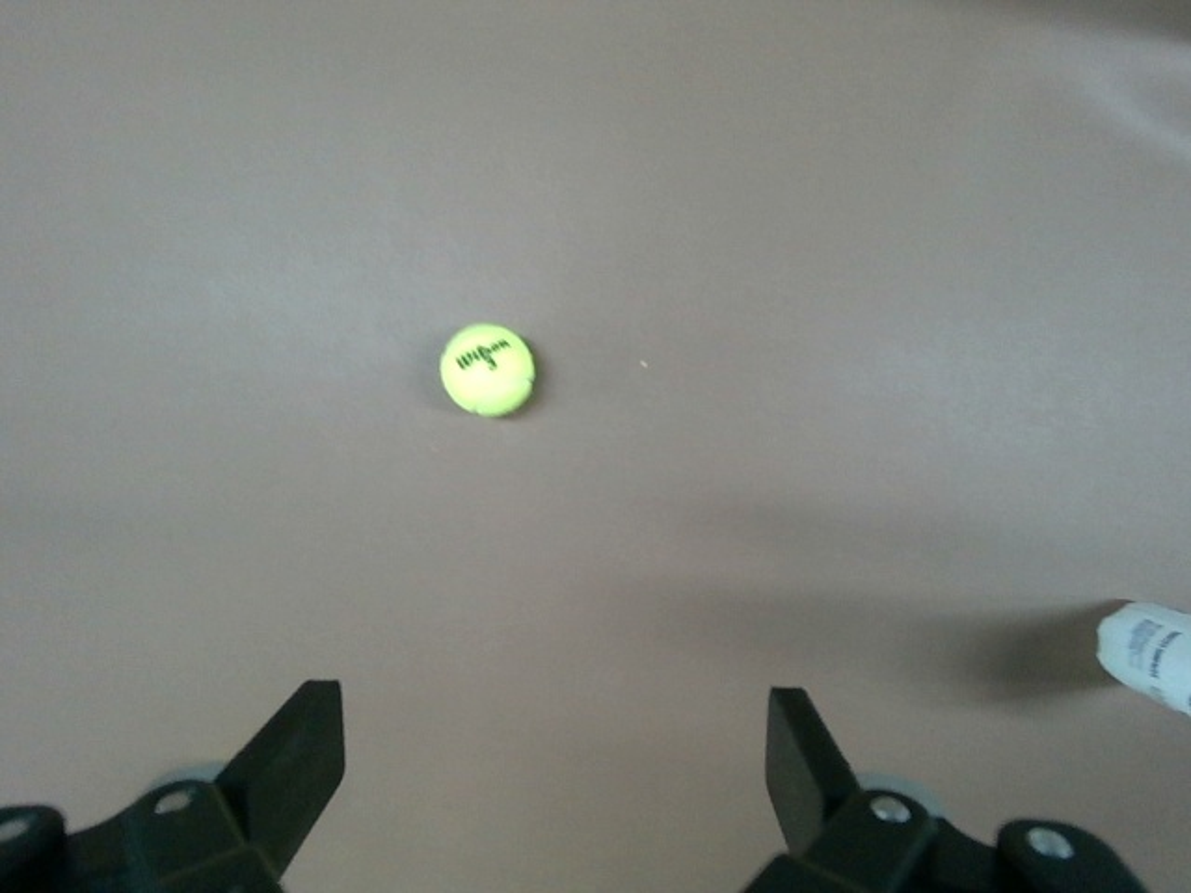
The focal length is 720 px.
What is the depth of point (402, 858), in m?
0.608
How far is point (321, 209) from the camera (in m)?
0.567
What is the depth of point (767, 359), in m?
0.586
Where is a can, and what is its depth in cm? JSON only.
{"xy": [1150, 653], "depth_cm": 54.3}
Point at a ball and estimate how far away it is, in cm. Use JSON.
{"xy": [486, 369], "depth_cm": 51.9}
